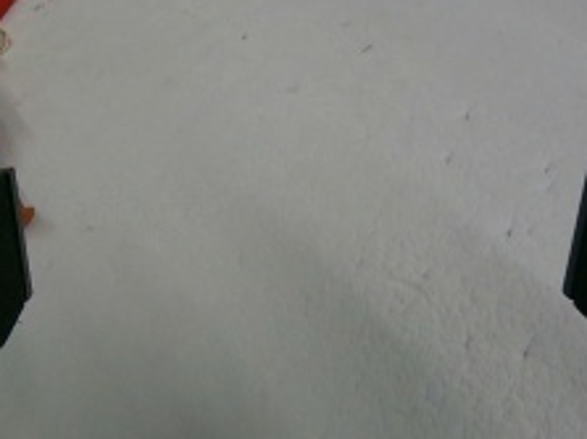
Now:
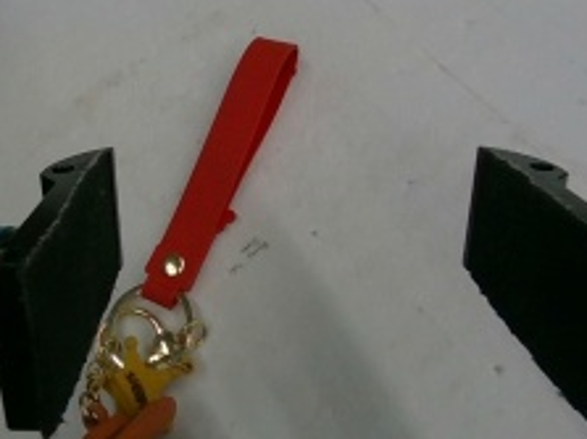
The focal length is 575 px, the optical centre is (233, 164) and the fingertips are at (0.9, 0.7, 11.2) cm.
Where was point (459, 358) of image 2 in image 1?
[212, 33]
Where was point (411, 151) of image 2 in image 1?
out of view
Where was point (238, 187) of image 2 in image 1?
out of view
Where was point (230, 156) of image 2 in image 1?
out of view
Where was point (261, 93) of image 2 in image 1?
out of view
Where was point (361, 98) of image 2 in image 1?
out of view
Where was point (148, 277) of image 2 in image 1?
out of view
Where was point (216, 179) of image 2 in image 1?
out of view
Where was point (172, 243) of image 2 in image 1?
out of view
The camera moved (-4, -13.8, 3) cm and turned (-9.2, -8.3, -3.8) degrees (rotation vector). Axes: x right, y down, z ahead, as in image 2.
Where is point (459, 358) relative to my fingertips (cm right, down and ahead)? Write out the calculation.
Match in image 1: (212, 33)
Lens distortion: small
Without the rotation = (212, 33) rotated by (9.2, 8.3, 3.8) degrees = (309, -68)
Shift in y = -68 - 358 = -426 px
Pixels from centre = -68 - 164 = -232 px
Depth = (focal length * move down - pixels from centre * move ahead) / shift = (575 * (-13.8) - (-232) * 3) / (-426) = (-7935 - (-696)) / (-426) = -7239 / (-426) = 17.0 cm
Right of the camera = (x - centre x) * depth / focal length = (459 - 233) * 17.0 / 575 = 6.7 cm
Down from the camera = (y - centre y) * depth / focal length = (358 - 164) * 17.0 / 575 = 5.7 cm
From the fingertips = (right, down, depth) - fingertips = (6.7, 5.7, 17.0) - (0.9, 0.7, 11.2) = (5.8, 5.0, 5.8) cm
Between the fingers? no
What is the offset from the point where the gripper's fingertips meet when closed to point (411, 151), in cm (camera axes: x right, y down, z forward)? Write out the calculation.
Match in image 1: out of view, so can't triangulate
Depth by eye ≈ 20.3 cm
Right of the camera = (x - centre x) * depth / focal length = (411 - 233) * 20.3 / 575 = 6.3 cm
Down from the camera = (y - centre y) * depth / focal length = (151 - 164) * 20.3 / 575 = -0.5 cm
From the fingertips = (right, down, depth) - fingertips = (6.3, -0.5, 20.3) - (0.9, 0.7, 11.2) = (5.4, -1.2, 9.1) cm
Between the fingers? no
